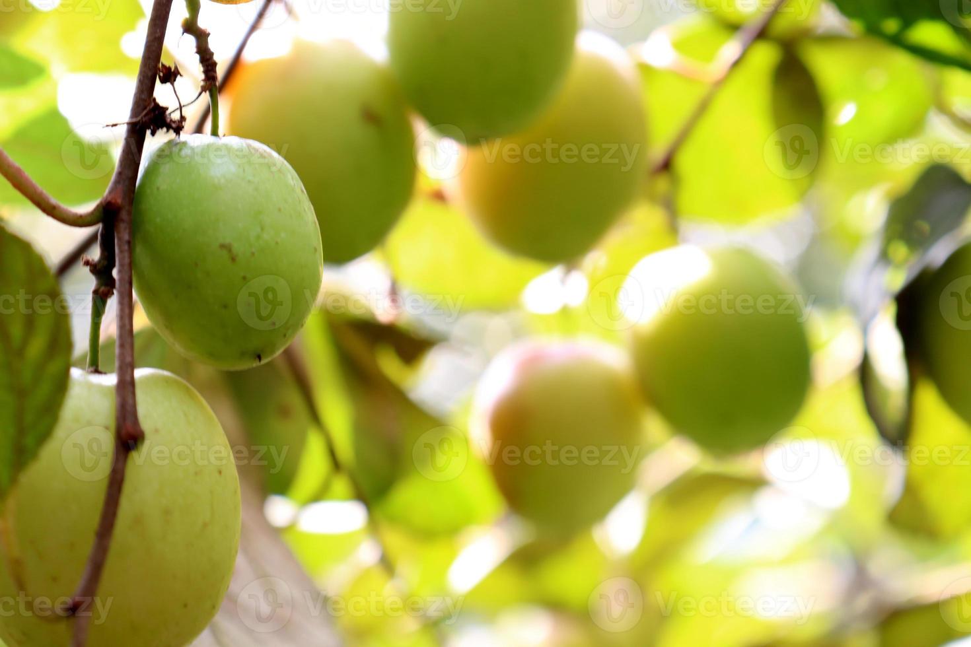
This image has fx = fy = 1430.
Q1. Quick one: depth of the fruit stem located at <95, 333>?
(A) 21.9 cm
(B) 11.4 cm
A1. (A) 21.9 cm

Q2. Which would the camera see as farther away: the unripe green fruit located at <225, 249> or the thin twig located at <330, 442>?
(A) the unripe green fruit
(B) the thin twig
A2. (B) the thin twig

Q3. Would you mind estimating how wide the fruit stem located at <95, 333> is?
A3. 0.2 cm

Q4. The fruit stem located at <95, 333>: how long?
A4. 1.2 cm

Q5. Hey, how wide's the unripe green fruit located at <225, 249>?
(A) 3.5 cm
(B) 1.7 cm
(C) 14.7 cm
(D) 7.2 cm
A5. (A) 3.5 cm

